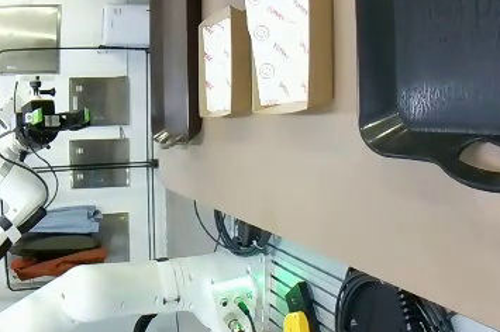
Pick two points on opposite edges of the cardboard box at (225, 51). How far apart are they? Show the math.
Actual size ~ 15.0 cm
Endpoints: (225, 9), (225, 116)
Size in pixels = 116 - 9 = 107 px
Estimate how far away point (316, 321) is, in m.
0.812
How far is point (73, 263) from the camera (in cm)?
423.1
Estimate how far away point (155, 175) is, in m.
4.531
